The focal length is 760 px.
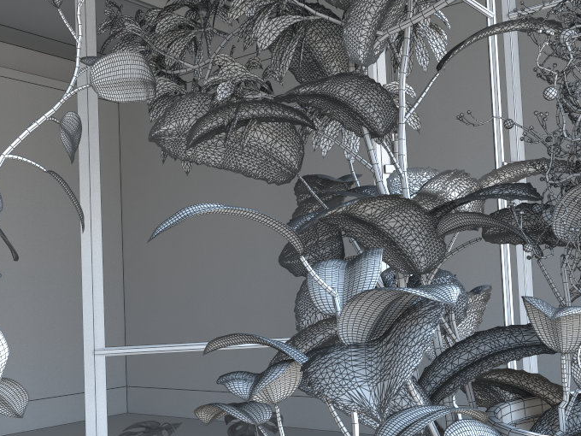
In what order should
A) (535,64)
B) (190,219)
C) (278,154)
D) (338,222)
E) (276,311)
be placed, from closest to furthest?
1. (338,222)
2. (278,154)
3. (535,64)
4. (276,311)
5. (190,219)

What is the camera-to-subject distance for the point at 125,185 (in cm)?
920

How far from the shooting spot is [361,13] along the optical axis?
4.22ft

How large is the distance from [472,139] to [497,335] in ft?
18.1

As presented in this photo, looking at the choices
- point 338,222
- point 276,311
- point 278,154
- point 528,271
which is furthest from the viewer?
point 276,311

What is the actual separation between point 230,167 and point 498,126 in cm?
146

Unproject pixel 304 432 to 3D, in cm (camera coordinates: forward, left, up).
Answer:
(716, -14, -205)

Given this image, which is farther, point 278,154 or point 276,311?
point 276,311

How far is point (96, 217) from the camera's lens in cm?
190

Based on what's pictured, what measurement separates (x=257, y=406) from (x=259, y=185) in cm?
691

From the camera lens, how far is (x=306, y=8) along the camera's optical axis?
1.36 m

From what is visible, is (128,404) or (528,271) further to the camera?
(128,404)

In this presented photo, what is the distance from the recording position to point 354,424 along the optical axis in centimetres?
82

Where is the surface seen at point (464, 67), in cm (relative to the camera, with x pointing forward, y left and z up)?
(659, -149, 128)

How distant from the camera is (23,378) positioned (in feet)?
26.0

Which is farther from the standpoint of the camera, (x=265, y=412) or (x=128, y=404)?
(x=128, y=404)

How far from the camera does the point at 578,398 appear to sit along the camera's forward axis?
1033 millimetres

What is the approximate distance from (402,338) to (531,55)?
5.99 m

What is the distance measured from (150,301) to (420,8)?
7.69 metres

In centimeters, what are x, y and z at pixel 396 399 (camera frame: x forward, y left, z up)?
(107, -15, -26)

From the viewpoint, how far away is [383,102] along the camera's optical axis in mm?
1304

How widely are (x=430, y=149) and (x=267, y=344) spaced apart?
6.05 metres

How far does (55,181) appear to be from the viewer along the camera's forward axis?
27.9ft
